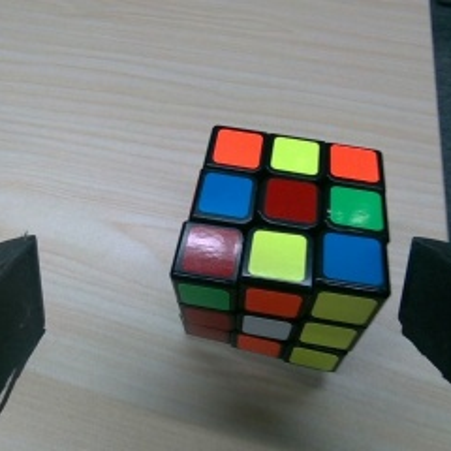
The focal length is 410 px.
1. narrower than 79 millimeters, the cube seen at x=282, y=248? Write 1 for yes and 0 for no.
1
